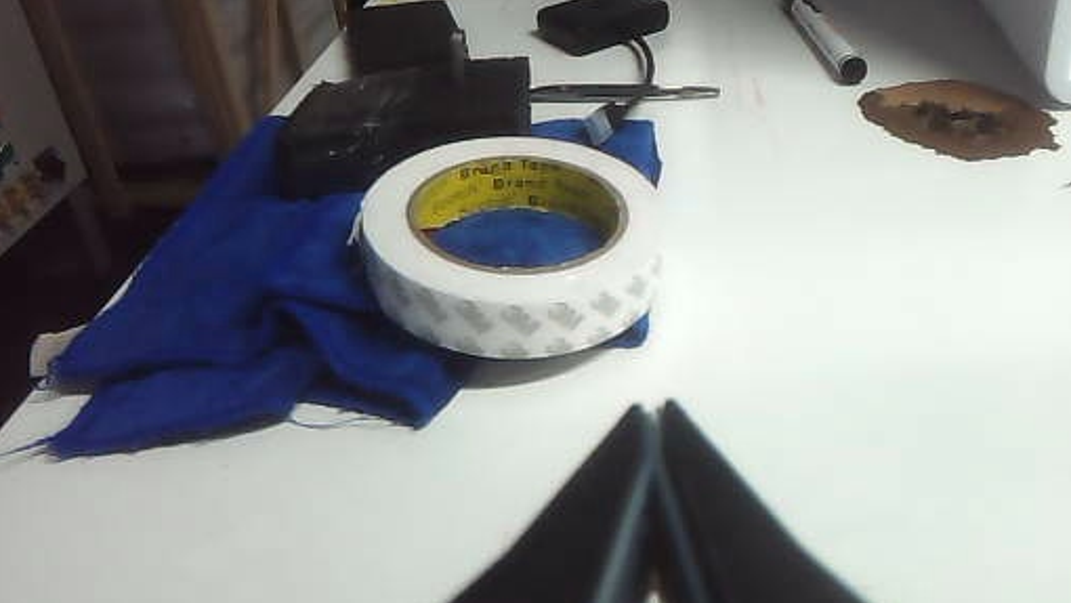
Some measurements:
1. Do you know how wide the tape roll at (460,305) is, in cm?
Roughly 10.8 centimetres.
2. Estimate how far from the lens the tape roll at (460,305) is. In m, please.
Depth: 0.323 metres.
